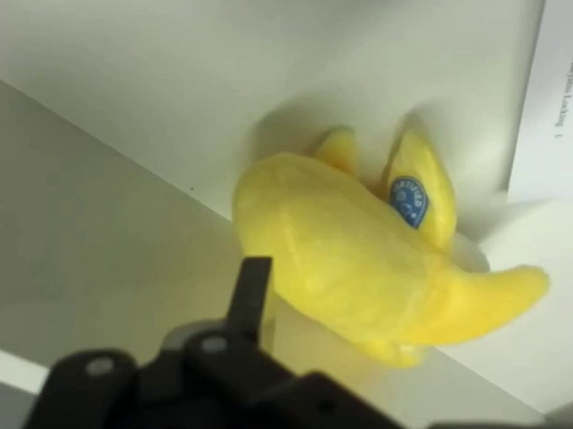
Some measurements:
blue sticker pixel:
(x=408, y=201)
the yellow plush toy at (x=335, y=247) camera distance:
21 cm
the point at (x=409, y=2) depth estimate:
20 cm
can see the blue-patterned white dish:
false
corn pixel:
not in frame
